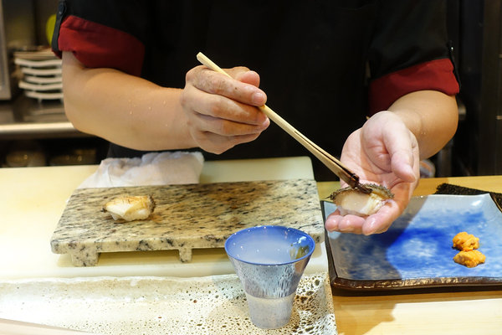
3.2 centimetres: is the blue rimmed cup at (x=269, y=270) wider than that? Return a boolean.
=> true
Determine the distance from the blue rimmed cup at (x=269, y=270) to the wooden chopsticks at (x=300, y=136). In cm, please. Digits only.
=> 16.2
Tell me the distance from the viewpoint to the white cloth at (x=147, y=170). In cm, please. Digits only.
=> 119.1
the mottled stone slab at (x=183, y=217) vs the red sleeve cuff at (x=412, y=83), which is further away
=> red sleeve cuff
